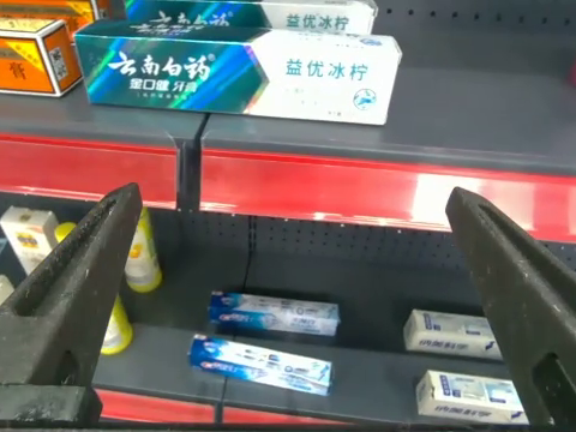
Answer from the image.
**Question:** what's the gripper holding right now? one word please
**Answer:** nothing

**Question:** Which object, the point at x=189, y=172 or the point at x=175, y=223, has more distance to the camera? Answer in a sentence.
**Answer:** Between the point at x=189, y=172 and the point at x=175, y=223, the one lying at greater depth is the point at x=175, y=223.

**Question:** Depth-wise, which is further back, the point at x=431, y=167 or the point at x=211, y=256? Answer in a sentence.
**Answer:** In this photo, of the point at x=431, y=167 and the point at x=211, y=256, the more distant one is the point at x=211, y=256.

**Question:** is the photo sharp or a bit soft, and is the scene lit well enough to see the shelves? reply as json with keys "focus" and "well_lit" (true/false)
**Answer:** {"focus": "a bit soft", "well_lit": true}

**Question:** Tell me the distance from the camera to the teal-and-white boxes @ x=239, y=72. Answer in a sentence.
**Answer:** Along the camera's viewing axis, the teal-and-white boxes @ x=239, y=72 are 10.2in out.

**Question:** How far is the point at x=429, y=59 from me, looking through this camera? Answer in a sentence.
**Answer:** Looking through the camera, the point at x=429, y=59 is about 15.3in away.

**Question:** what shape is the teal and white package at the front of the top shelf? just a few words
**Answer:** a long rectangular box

